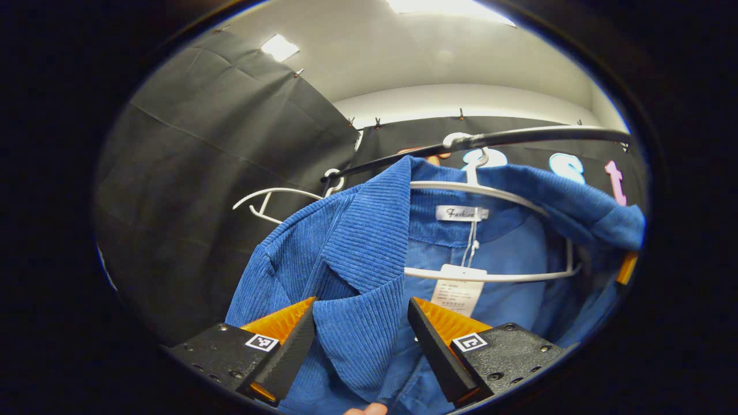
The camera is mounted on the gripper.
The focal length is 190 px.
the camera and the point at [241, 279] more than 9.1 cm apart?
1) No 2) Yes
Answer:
2)
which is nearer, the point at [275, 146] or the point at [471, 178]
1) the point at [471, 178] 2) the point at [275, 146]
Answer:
1)
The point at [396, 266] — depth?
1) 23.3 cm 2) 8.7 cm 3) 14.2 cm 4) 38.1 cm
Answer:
3)
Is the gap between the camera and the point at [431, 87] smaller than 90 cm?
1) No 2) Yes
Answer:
1)
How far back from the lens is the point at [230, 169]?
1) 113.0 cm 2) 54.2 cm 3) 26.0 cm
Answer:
2)
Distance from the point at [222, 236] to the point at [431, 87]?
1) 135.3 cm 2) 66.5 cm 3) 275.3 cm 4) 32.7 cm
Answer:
3)
